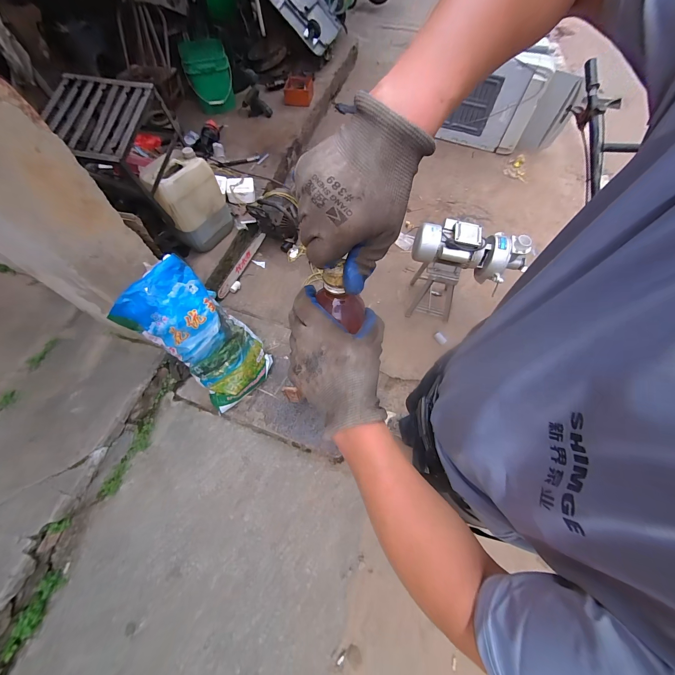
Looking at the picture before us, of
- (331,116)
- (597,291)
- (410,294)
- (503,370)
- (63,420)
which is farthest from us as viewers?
(331,116)

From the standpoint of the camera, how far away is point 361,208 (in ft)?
0.71

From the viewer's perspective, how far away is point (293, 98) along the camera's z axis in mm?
2142

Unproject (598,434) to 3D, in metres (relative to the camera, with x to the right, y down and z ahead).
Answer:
(0.186, 0.069, 0.205)

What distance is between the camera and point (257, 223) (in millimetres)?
1617

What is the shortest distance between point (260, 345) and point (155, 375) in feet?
1.49

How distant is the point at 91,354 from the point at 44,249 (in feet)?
1.93

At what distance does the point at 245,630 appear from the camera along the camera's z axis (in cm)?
94.3

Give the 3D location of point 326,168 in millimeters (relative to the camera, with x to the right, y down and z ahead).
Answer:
(-9, -128, 219)

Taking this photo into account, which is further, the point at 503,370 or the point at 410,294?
the point at 410,294

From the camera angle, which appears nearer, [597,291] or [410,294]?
[597,291]

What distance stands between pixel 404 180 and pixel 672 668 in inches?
12.67

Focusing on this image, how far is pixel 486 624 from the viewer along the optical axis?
22.8 cm

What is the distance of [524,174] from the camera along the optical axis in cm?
209.3

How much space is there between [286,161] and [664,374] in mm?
2165

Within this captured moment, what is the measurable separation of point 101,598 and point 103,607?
2.7cm

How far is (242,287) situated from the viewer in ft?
5.11

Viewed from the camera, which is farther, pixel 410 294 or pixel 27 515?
pixel 410 294

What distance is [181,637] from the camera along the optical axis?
92.3 centimetres

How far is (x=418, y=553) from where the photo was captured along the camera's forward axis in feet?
0.87

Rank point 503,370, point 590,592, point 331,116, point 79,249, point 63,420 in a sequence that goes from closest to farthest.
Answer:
point 590,592
point 503,370
point 79,249
point 63,420
point 331,116

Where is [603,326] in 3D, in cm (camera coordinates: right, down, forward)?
(20.1, -0.8, 21.7)

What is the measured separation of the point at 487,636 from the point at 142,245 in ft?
4.25
